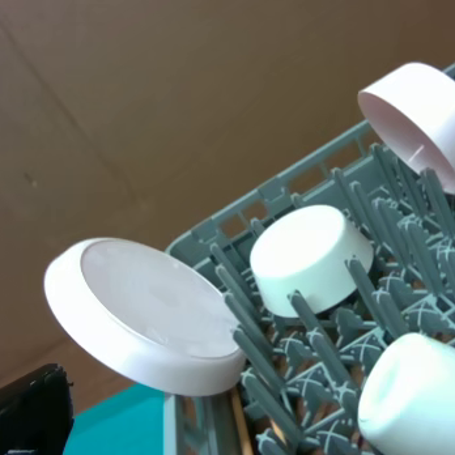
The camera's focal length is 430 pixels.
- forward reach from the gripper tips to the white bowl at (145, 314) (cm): 19.2
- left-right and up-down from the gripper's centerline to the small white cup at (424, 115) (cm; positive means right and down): [10.9, -2.2]
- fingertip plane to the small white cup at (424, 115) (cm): 24.2
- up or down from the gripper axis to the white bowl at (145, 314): down
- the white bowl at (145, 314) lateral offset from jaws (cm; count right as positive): -9.5
